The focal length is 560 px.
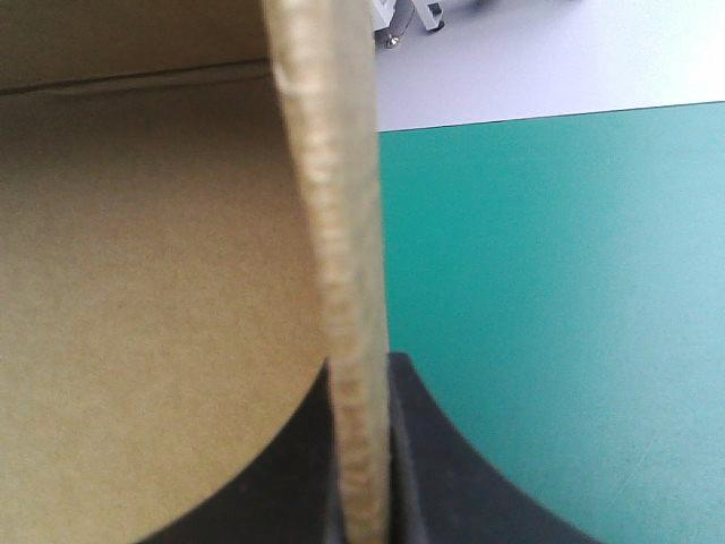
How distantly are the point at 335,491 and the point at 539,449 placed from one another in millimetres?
363

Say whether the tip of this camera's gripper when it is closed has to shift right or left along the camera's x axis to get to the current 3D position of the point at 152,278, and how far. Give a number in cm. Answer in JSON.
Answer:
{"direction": "left", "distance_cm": 7.5}

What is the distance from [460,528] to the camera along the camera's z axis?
0.061m

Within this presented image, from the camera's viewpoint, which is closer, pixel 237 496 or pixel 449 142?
pixel 237 496

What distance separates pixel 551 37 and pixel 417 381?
5.969 feet

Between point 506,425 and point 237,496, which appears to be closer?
point 237,496

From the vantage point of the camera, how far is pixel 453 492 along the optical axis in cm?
7.0

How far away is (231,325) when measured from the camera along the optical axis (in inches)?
7.64

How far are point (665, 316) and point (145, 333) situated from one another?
0.356m

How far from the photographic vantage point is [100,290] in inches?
7.96

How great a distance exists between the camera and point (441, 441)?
8.4 centimetres

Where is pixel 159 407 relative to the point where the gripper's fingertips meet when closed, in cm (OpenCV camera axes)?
(-7.2, 2.4, 7.5)

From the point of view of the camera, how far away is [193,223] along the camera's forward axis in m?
0.198

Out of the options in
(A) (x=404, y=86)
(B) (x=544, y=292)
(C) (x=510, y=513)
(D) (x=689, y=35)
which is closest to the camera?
(C) (x=510, y=513)

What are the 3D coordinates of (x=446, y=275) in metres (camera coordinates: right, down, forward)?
(0.080, 0.028, 0.518)

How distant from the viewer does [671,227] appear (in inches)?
17.23

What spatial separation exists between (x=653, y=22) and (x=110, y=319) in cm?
165.9

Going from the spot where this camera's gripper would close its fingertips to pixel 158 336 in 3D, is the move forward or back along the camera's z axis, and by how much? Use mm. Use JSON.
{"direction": "forward", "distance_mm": 76}

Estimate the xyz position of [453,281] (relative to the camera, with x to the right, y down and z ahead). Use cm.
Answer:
(8.5, 3.3, 51.1)

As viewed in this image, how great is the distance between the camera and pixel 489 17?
6.329ft

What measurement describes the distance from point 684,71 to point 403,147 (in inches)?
42.83

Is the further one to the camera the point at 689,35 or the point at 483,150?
the point at 689,35

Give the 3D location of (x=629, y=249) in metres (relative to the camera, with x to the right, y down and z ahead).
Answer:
(0.211, 0.003, 0.444)

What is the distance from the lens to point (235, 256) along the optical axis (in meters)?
0.195

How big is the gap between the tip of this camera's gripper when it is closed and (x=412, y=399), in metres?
0.027

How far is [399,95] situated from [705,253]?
1.610 meters

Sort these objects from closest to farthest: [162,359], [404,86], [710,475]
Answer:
[162,359], [710,475], [404,86]
